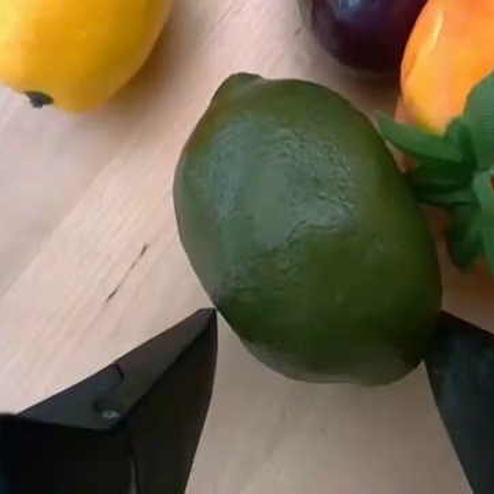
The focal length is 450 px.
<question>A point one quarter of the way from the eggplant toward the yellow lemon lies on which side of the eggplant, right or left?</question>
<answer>left</answer>
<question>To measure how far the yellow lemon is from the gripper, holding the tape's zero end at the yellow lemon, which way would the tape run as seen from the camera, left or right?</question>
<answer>right</answer>
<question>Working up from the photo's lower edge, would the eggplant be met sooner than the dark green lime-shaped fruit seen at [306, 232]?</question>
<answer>no</answer>
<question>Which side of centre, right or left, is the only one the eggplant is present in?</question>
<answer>right</answer>
